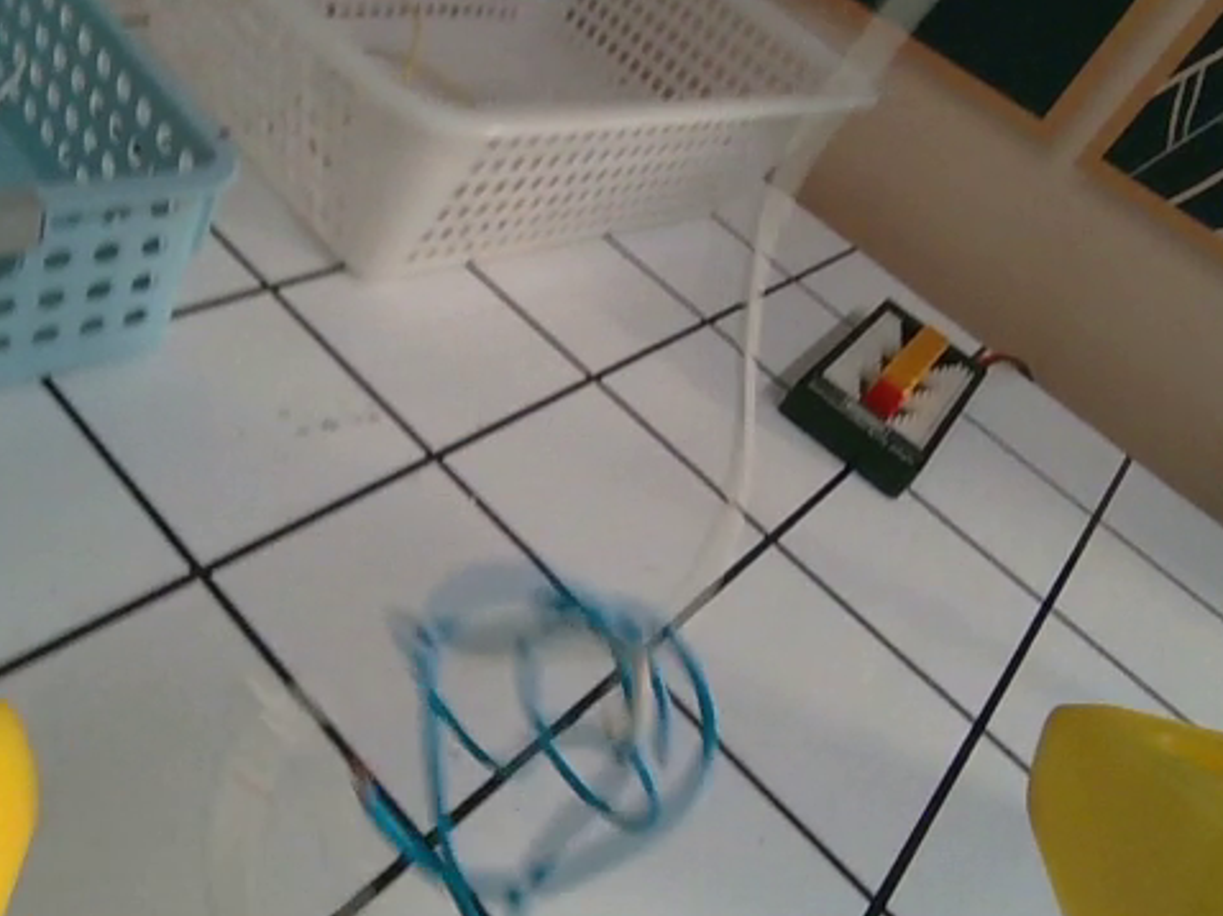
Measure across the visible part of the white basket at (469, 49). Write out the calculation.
True size ≈ 31.9 cm
Edges: (152, 16), (797, 131)
Apparent size = √((797 − 152)² + (131 − 16)²) = 655 px
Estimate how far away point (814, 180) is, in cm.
72.4
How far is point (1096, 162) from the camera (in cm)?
61.1
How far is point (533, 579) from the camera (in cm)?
34.3
